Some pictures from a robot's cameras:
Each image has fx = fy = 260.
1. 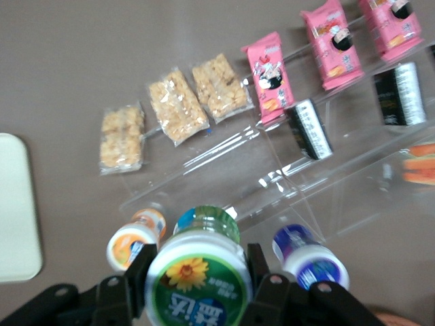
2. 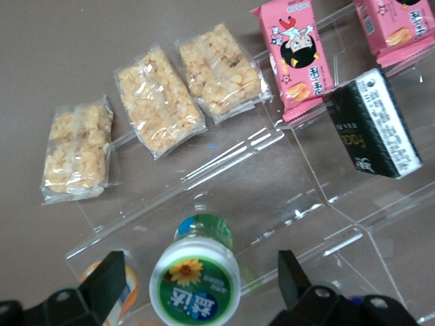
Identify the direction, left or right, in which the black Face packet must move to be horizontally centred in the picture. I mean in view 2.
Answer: left
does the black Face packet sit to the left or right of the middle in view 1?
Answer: right
